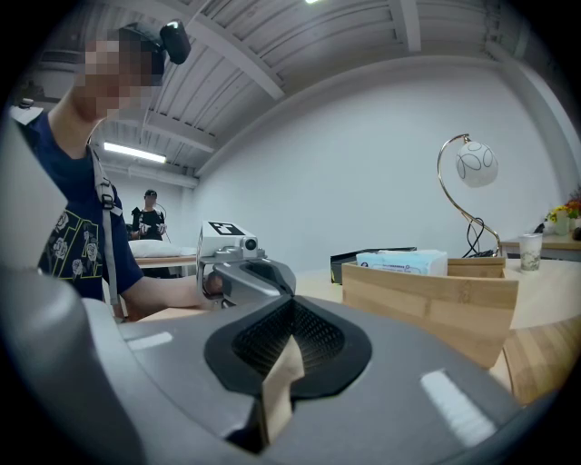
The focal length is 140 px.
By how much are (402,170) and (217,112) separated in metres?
2.599

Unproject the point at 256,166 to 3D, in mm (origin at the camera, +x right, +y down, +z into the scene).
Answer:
(-454, -814, 1624)

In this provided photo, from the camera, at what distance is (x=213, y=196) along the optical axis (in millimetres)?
2239

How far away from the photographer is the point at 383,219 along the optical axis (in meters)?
0.905

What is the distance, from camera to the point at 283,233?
1396 millimetres

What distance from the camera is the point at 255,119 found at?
1565mm

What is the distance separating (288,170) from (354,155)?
26.24 inches

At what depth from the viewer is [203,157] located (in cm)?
253.3

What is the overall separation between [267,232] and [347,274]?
134.9 cm

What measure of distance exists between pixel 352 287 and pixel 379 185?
1.002 m

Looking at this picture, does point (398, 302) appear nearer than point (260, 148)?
Yes

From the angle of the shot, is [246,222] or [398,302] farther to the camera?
[246,222]

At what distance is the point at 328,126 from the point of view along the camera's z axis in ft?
3.647

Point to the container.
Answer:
(427, 296)

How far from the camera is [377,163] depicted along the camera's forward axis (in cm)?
90.9

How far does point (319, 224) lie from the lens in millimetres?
1190

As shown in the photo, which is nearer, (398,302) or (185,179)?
(398,302)

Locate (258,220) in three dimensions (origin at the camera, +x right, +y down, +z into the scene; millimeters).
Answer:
(-402, -123, 1598)

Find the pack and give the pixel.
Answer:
[402, 262]
